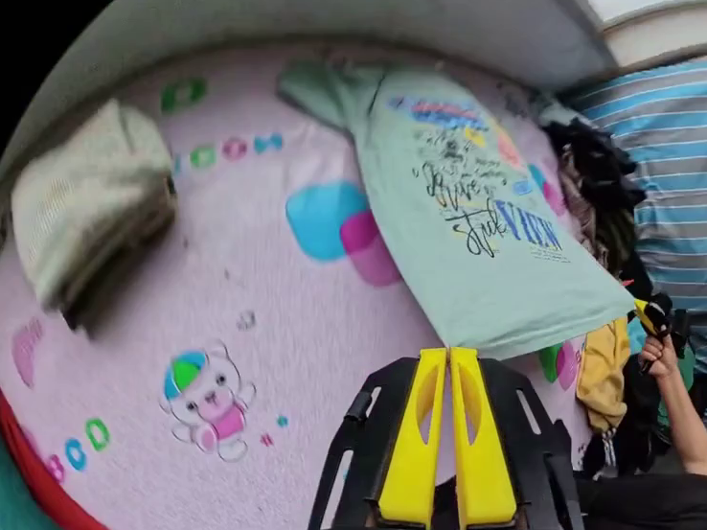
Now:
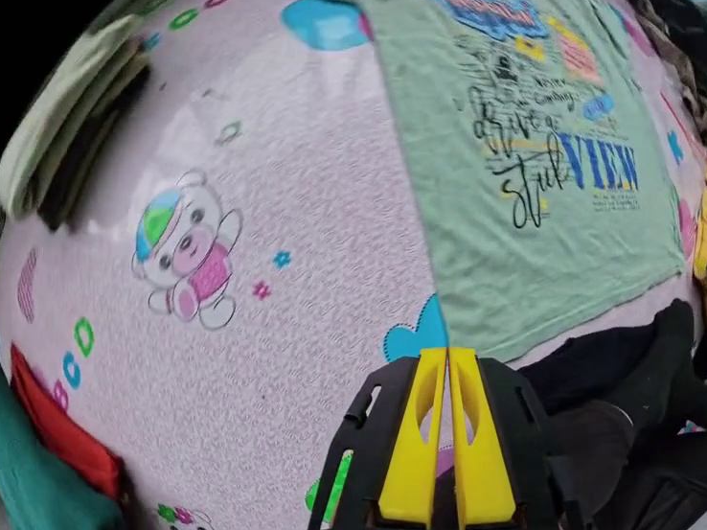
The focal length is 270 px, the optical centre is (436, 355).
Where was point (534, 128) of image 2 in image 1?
[475, 193]
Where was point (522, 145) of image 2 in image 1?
[466, 203]
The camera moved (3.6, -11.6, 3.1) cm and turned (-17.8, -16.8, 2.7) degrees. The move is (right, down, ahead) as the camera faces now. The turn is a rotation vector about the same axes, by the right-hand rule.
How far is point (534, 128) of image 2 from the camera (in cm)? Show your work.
Match in image 1: (475, 193)
Lens distortion: too large to triangulate
Depth: about 23.5 cm
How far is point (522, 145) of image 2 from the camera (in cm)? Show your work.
Match in image 1: (466, 203)
Lens distortion: too large to triangulate
Depth: about 23.7 cm
